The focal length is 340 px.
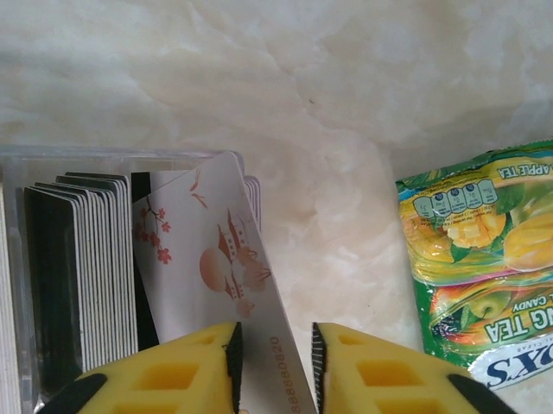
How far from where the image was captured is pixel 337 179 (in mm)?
177

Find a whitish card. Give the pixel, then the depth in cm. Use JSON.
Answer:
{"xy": [216, 259], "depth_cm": 9.7}

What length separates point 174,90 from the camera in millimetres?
152

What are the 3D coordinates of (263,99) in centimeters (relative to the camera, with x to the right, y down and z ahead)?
(-0.6, -5.3, 16.3)

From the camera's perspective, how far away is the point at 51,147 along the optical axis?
14.3 cm

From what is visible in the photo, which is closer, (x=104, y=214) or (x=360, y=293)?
(x=104, y=214)

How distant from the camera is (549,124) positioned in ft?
0.680

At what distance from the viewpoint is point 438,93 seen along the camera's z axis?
0.185 m

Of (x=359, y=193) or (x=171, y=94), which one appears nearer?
(x=171, y=94)

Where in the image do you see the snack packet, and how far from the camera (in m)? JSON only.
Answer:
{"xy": [467, 259], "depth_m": 0.176}

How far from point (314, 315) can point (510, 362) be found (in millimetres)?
117

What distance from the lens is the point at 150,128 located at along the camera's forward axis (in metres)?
0.152

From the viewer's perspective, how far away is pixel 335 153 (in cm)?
17.5

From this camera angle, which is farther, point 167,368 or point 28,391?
point 28,391

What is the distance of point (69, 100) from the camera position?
143 millimetres

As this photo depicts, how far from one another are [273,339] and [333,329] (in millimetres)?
18

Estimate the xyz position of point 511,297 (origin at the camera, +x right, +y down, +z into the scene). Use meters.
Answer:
(0.129, 0.048, 0.185)

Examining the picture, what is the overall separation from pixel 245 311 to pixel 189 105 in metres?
0.102

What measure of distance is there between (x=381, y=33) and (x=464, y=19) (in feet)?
0.170
